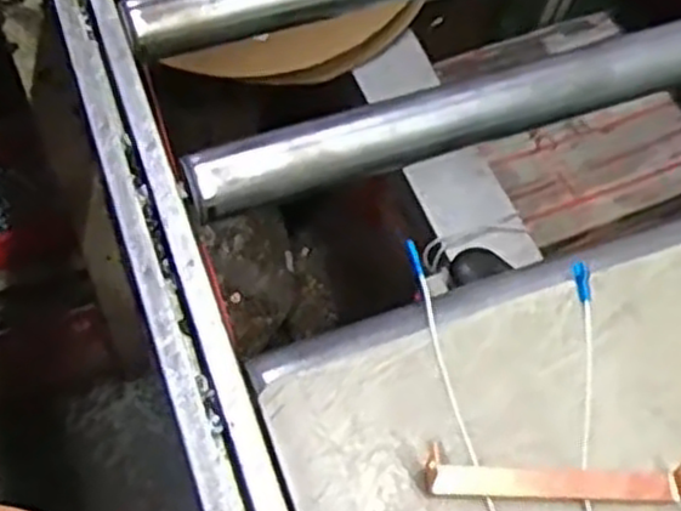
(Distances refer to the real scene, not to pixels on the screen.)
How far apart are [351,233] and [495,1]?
478 mm

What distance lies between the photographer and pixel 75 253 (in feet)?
3.039

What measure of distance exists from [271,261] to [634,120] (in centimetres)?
53.0

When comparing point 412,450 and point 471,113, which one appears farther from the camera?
point 471,113

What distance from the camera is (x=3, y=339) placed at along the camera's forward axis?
0.993 meters

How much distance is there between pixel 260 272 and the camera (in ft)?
3.880

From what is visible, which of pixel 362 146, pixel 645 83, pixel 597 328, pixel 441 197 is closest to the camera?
pixel 597 328

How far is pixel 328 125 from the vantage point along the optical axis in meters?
0.592

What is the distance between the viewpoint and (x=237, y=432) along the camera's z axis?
0.458 m

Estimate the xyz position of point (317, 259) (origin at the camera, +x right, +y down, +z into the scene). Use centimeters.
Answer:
(-3.4, 0.4, 122.0)

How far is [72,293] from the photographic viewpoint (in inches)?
38.79

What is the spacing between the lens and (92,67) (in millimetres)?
564

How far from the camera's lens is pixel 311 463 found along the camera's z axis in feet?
1.492

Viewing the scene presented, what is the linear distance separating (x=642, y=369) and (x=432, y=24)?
0.987 meters

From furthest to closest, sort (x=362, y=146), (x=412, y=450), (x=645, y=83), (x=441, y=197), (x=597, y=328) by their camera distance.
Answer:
(x=441, y=197)
(x=645, y=83)
(x=362, y=146)
(x=597, y=328)
(x=412, y=450)

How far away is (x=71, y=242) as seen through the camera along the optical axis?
91.2 cm

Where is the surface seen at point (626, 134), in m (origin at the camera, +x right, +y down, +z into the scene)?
(0.379, -0.163, 1.151)

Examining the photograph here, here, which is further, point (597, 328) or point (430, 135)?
point (430, 135)

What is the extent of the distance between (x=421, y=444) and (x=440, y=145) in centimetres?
23.3

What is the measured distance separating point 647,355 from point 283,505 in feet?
0.737

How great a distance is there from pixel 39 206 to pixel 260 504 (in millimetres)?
569

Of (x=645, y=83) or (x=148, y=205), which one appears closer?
(x=148, y=205)

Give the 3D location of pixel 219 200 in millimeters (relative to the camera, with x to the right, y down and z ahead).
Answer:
(-80, -36, 556)
